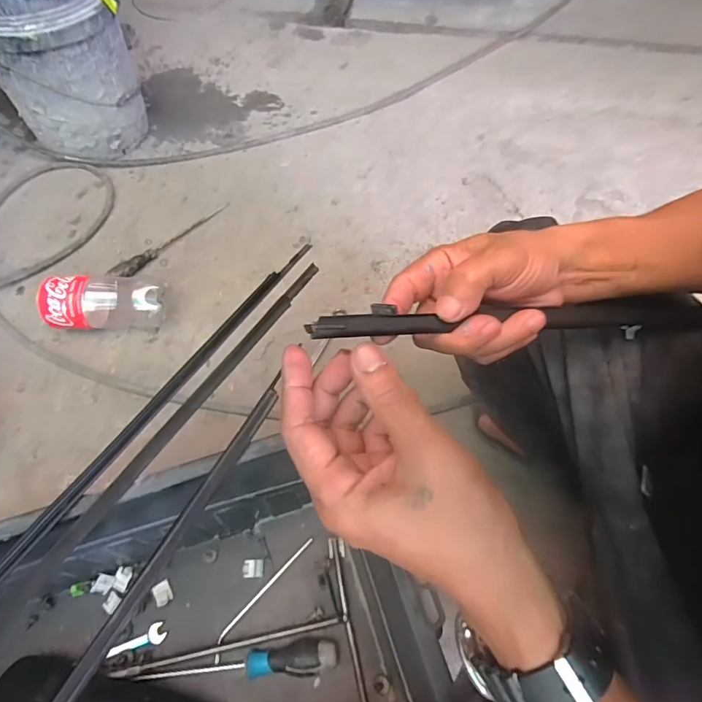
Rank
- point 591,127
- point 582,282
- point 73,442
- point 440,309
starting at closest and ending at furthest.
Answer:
point 440,309 → point 582,282 → point 73,442 → point 591,127

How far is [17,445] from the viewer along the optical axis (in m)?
0.678

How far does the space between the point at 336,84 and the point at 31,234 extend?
34.43 inches

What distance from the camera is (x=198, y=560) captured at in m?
0.593

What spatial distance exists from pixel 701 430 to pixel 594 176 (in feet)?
2.794

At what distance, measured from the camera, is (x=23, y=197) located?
932mm

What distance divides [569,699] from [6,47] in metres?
1.121

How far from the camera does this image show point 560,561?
602 millimetres

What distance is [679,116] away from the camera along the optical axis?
3.715 feet

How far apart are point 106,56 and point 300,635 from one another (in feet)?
3.578

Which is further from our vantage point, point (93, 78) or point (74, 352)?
point (93, 78)

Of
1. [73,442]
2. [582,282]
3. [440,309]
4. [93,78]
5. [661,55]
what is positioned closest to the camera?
[440,309]

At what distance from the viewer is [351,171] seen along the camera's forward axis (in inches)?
40.36

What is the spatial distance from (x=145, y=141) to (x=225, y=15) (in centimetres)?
65.0

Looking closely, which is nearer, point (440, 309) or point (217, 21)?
point (440, 309)

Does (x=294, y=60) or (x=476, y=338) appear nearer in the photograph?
(x=476, y=338)

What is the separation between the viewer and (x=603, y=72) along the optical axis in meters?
1.215

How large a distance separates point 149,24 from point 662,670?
174.3 centimetres

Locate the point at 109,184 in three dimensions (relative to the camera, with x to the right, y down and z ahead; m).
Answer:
(-0.561, -0.387, 0.964)

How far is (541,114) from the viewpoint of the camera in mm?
1141

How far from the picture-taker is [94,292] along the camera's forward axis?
0.731m

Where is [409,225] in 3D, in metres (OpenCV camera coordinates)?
(0.128, -0.280, 0.953)

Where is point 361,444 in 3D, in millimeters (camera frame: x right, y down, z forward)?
(6, 54, 258)
